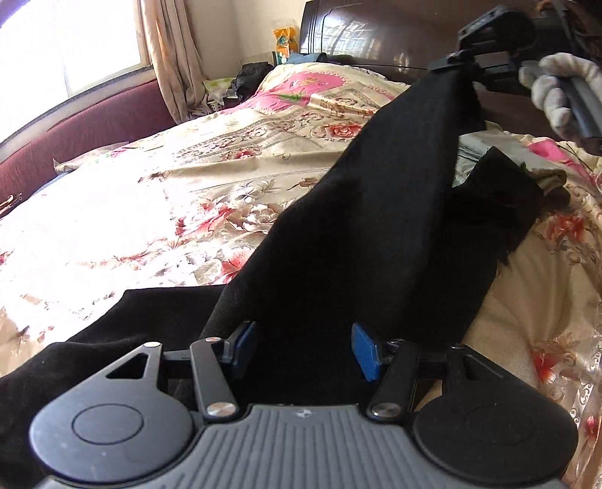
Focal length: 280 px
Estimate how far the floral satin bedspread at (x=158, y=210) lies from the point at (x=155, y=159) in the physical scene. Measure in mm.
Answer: 358 mm.
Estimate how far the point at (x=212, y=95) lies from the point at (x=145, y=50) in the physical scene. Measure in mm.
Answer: 787 mm.
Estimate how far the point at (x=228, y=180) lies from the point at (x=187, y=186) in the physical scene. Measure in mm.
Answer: 83 mm.
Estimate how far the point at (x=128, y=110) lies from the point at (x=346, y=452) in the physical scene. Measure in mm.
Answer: 2300 mm.
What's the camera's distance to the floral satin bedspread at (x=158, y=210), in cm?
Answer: 44.2 cm.
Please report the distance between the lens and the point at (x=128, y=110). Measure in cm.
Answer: 155.9 cm.
